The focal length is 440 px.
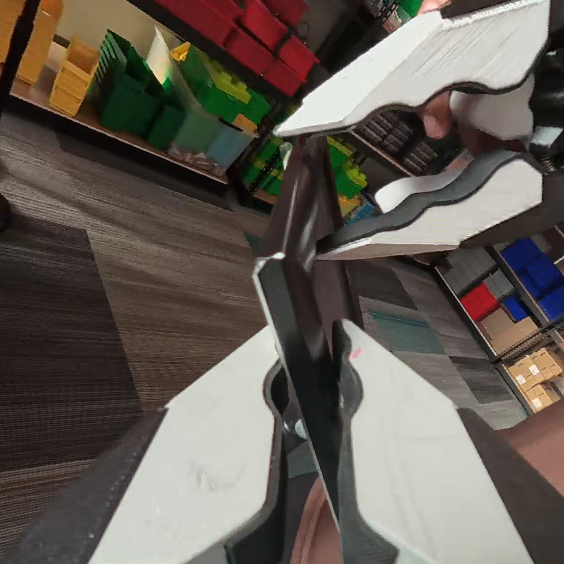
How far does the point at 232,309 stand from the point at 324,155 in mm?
1867

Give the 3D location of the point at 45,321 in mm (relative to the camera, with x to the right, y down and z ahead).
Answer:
(-708, 137, 1387)

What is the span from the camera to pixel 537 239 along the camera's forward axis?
4114 millimetres

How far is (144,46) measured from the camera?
2.650 m

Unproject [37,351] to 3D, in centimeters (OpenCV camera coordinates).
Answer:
(-69.1, 21.5, 129.7)

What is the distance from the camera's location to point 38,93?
2049mm

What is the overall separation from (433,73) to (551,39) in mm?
55

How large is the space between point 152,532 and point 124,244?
191.0 cm

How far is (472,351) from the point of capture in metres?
3.939

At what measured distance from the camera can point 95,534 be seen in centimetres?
6.5

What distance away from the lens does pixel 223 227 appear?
2483 mm

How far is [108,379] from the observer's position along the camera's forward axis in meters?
1.369

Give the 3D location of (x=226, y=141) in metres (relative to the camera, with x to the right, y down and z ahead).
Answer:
(-0.268, -0.680, 2.465)

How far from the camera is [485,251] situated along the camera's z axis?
14.465 ft

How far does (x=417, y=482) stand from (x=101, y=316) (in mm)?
1589

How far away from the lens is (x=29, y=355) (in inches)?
50.07
